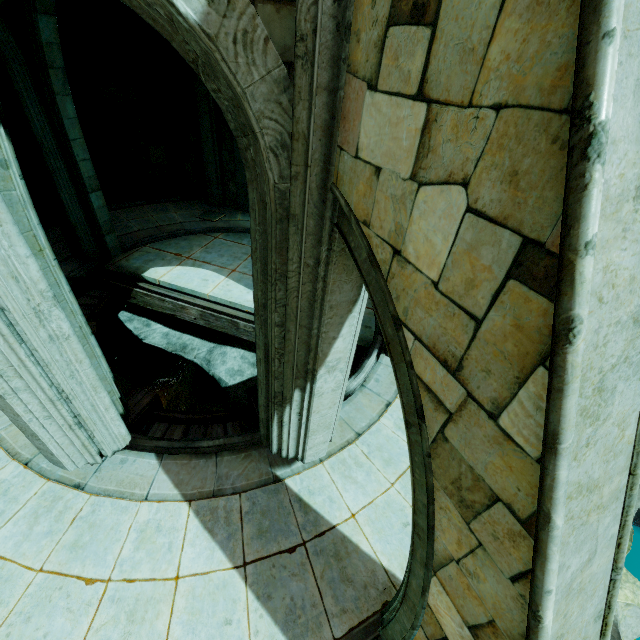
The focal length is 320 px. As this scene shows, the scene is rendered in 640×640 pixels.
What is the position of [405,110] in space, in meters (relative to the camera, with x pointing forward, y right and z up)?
(1.69, 0.45, 1.11)

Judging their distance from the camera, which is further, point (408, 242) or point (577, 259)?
point (408, 242)

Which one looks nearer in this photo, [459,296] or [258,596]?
[459,296]

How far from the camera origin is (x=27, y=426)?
416cm

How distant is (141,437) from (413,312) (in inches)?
214

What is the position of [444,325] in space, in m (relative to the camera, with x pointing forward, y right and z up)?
(1.78, 0.69, -0.03)

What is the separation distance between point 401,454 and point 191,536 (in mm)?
3533

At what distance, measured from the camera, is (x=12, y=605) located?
3789 millimetres

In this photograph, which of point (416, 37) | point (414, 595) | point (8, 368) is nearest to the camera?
point (416, 37)

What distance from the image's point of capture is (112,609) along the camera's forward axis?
12.6 feet

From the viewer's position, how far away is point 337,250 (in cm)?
283

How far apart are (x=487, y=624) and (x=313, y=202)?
3.16 metres

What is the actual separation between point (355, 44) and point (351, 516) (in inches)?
217

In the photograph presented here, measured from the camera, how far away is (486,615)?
2006 millimetres

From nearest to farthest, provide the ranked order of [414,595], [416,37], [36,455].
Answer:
1. [416,37]
2. [414,595]
3. [36,455]

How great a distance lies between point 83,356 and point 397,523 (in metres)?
4.99

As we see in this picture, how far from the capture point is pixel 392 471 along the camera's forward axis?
5.46m

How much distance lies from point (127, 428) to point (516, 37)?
6910 millimetres

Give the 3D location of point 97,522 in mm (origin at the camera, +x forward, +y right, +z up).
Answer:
(4496, -3126, -2845)

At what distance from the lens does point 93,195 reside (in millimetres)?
8477

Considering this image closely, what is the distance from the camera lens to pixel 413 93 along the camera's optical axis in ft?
5.32

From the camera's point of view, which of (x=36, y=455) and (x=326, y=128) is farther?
(x=36, y=455)

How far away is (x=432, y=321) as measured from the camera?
6.10 ft
